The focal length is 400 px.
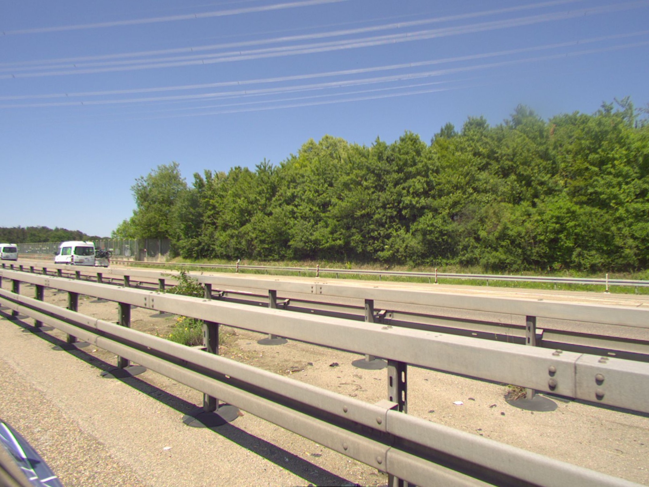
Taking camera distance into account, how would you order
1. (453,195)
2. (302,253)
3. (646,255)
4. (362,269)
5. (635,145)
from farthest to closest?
(302,253) > (362,269) > (453,195) > (635,145) > (646,255)

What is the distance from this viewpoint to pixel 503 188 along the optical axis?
33301mm

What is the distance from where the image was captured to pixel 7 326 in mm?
8085

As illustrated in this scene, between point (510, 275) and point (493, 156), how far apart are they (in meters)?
11.8

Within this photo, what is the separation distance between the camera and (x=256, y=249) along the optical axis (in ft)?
149

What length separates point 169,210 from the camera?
58.1m

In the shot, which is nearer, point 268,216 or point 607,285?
point 607,285

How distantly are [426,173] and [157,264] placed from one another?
134 ft

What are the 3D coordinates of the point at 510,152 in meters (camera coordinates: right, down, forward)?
(16.44, -7.83, 35.38)

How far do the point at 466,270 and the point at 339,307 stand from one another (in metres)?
22.2

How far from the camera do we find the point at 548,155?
31.3m

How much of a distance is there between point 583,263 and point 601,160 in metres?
7.52

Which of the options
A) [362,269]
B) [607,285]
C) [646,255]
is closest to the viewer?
[607,285]

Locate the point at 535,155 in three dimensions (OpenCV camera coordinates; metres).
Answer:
(16.74, -6.78, 31.57)

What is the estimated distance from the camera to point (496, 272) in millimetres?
30213

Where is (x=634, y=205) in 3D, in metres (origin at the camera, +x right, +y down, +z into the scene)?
(20.07, -2.36, 25.61)

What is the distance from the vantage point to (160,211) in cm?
5774

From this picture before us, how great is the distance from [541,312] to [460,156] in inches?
959

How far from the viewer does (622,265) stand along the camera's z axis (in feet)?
85.6

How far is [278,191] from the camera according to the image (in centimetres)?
4620

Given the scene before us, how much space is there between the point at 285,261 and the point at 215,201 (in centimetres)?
1404

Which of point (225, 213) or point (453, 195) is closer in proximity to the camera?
point (453, 195)

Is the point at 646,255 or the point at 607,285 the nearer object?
the point at 607,285
